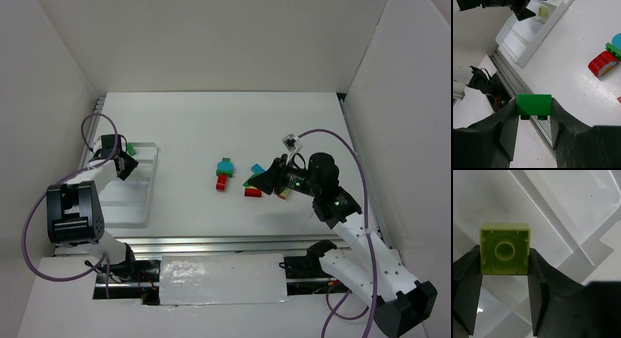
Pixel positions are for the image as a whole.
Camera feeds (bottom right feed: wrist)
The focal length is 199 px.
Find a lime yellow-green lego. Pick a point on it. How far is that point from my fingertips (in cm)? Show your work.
Where the fingertips would meet: pixel (504, 251), depth ~ 14.9 cm
Lime yellow-green lego: pixel (505, 238), depth ~ 13.3 cm
Ahead = object depth - fingertip depth = 13.3 - 14.9 = -1.6 cm
Right of the fingertips ~ 0.1 cm
Down from the fingertips ~ -1.0 cm
Total distance = sqrt(ahead**2 + right**2 + down**2) = sqrt((-1.6)**2 + 0.1**2 + (-1.0)**2) = 1.9 cm
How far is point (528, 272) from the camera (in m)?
0.133
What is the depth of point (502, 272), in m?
0.136
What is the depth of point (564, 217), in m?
0.192
